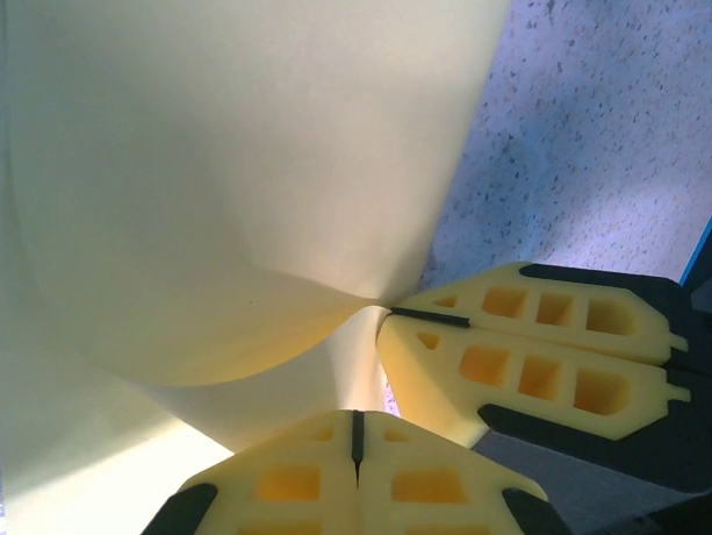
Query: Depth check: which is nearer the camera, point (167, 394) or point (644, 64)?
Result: Point (167, 394)
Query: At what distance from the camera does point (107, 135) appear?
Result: 6.3 centimeters
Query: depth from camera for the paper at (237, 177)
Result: 7.9 centimeters
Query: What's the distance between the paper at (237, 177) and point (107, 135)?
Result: 2.2 centimeters
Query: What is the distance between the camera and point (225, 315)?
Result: 9.0 centimeters
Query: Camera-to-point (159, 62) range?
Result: 6.3 centimeters
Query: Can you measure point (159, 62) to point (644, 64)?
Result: 18.7 centimeters
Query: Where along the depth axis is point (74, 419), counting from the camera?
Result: 7.7 centimeters
